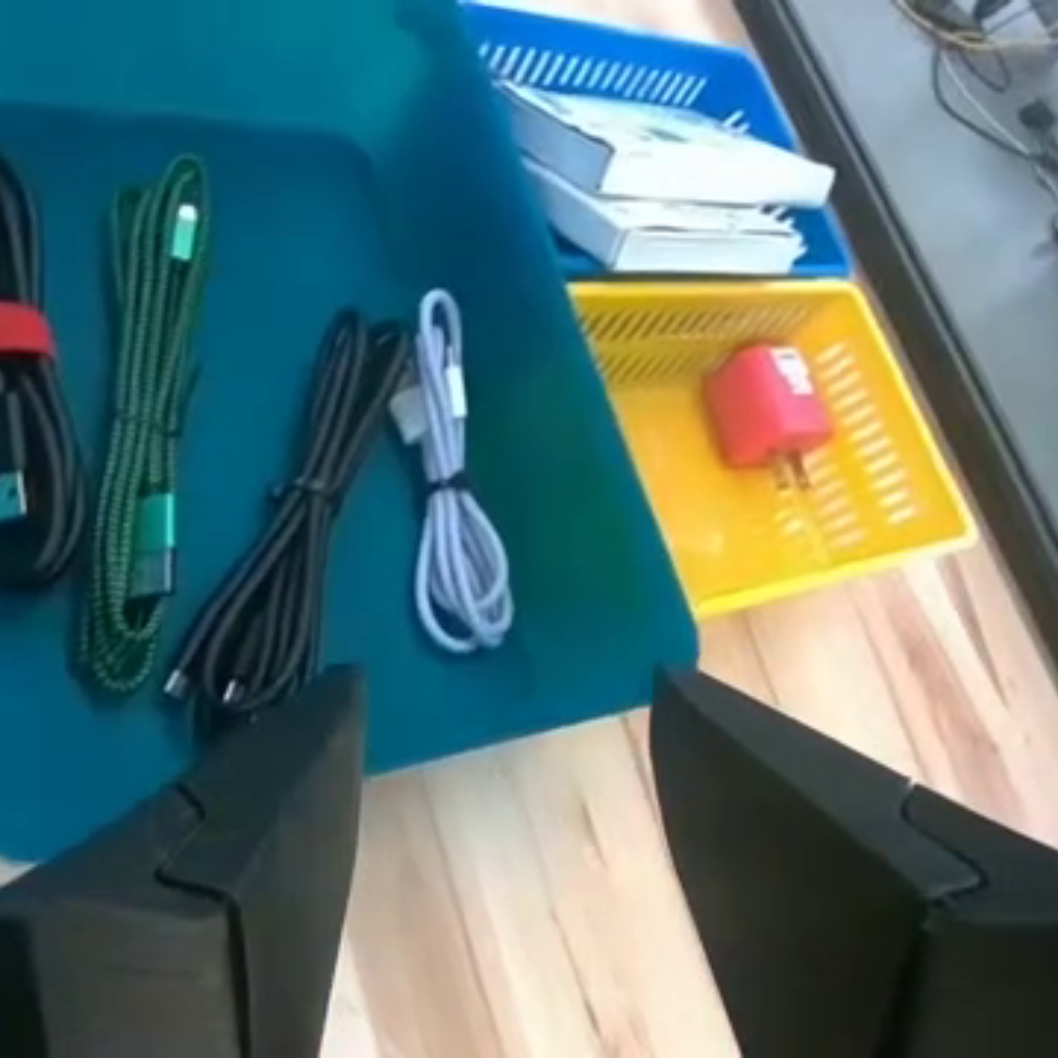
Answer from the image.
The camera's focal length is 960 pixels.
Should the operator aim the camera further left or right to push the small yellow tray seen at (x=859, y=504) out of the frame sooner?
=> left
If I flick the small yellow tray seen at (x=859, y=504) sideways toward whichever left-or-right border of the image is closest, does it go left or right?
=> right
